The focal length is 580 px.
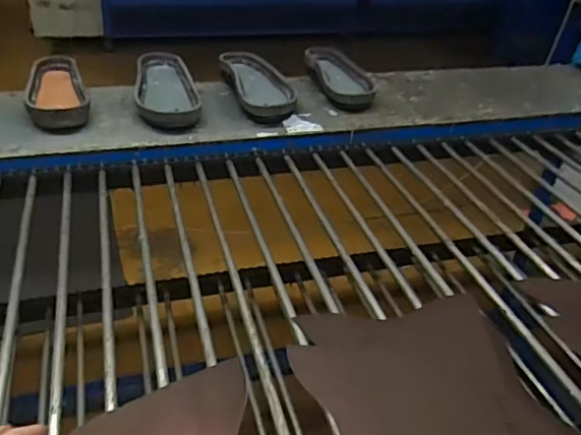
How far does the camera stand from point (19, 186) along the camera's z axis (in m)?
0.948

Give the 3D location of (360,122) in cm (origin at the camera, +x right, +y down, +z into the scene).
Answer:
(14.3, -19.4, 118.3)

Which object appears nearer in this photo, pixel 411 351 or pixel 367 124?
pixel 411 351

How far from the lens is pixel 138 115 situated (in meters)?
1.130

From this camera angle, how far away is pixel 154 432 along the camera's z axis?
57.6 cm

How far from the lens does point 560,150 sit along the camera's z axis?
1.238 meters

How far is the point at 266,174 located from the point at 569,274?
518mm

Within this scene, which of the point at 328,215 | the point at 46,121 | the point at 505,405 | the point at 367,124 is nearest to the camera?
the point at 505,405

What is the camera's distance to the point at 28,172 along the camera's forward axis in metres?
0.977

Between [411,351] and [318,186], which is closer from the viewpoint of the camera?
[411,351]

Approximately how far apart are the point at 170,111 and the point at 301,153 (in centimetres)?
26.8

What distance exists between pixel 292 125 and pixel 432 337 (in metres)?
0.576

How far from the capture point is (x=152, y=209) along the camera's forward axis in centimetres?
99.9

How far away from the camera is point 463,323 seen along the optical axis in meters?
0.748

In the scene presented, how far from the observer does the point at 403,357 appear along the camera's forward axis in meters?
0.682

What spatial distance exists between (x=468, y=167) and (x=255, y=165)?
40.7 centimetres

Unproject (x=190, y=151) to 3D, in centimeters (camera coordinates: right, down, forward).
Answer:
(-18.5, -12.2, 107.8)

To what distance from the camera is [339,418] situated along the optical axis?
60.6cm

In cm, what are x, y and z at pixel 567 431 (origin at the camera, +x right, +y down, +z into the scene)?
(29.1, 22.5, 60.8)

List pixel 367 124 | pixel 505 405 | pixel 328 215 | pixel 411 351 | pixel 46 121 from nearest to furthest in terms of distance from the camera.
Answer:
1. pixel 505 405
2. pixel 411 351
3. pixel 328 215
4. pixel 46 121
5. pixel 367 124

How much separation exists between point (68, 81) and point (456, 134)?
79.4cm

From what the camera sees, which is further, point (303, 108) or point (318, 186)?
point (303, 108)

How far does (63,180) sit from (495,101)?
0.912 meters
